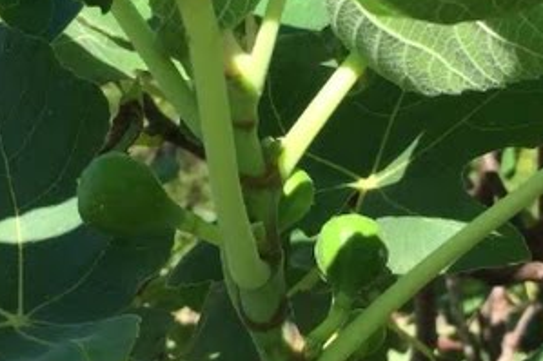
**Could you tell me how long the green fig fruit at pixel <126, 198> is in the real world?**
~3.1 cm.

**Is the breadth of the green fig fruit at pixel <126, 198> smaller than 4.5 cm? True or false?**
True.

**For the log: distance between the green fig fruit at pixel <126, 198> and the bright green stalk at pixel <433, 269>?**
~10.3 cm.

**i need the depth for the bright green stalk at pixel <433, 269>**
~61.6 cm.

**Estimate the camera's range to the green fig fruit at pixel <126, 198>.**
~57.5 cm.

